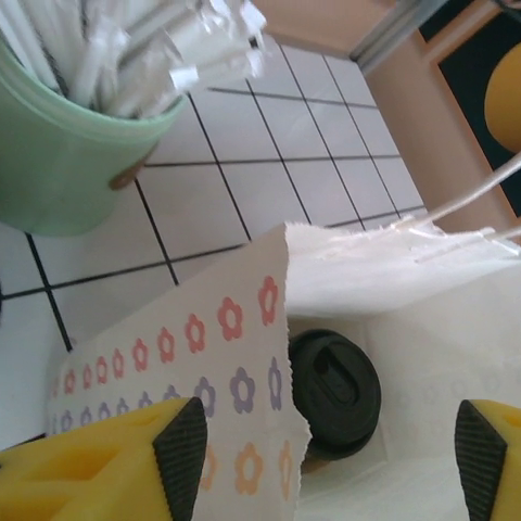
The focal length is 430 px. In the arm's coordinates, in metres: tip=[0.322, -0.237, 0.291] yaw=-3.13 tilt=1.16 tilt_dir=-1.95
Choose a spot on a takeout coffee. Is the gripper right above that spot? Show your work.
Takeout coffee: pixel (333, 389)
Where the gripper would land: (287, 429)
Offset right in the picture: about 0.127 m
Offset up in the picture: about 0.059 m
Picture right, in the arm's axes = (cos(yaw), sin(yaw)) = (cos(-3.13), sin(-3.13)) = (-1.000, -0.012)
Picture up, in the arm's axes = (-sin(yaw), cos(yaw)) = (0.012, -1.000)
Move = offset right * picture right + offset up * picture up = 0.127 * (-1.000, -0.012) + 0.059 * (0.012, -1.000) = (-0.126, -0.061) m
Target = tip + move = (0.322, -0.237) + (-0.126, -0.061) = (0.196, -0.298) m
Length of the move = sqrt((-0.126)^2 + (-0.061)^2) = 0.140 m
Lined up (within 0.02 m)? 0.140 >= 0.02, so no
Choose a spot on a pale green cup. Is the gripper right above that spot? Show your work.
Pale green cup: pixel (45, 163)
Where the gripper would land: (287, 429)
Offset right in the picture: about -0.072 m
Offset up in the picture: about 0.168 m
Picture right, in the arm's axes = (cos(yaw), sin(yaw)) = (cos(-3.13), sin(-3.13)) = (-1.000, -0.012)
Picture up, in the arm's axes = (-sin(yaw), cos(yaw)) = (0.012, -1.000)
Move = offset right * picture right + offset up * picture up = -0.072 * (-1.000, -0.012) + 0.168 * (0.012, -1.000) = (0.074, -0.167) m
Target = tip + move = (0.322, -0.237) + (0.074, -0.167) = (0.396, -0.404) m
Length of the move = sqrt(0.074^2 + (-0.167)^2) = 0.183 m
Lined up (within 0.02 m)? 0.183 >= 0.02, so no
